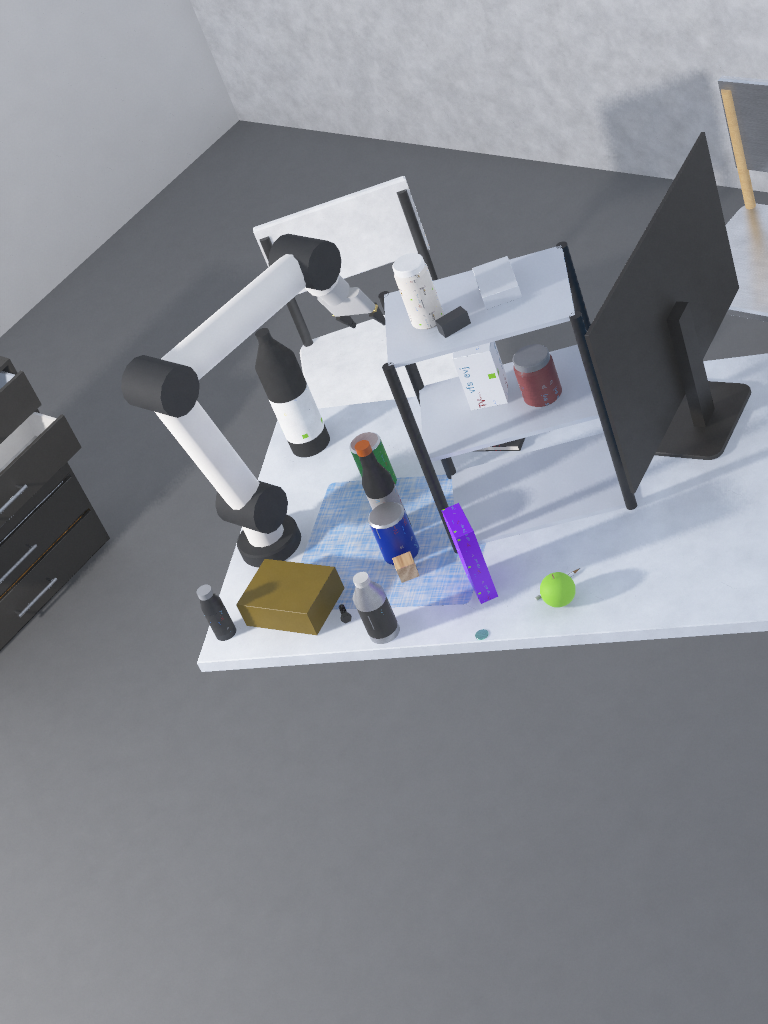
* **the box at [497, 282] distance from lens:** 330 cm
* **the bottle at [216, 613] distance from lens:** 353 cm
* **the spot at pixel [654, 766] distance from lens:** 418 cm
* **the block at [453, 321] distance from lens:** 326 cm
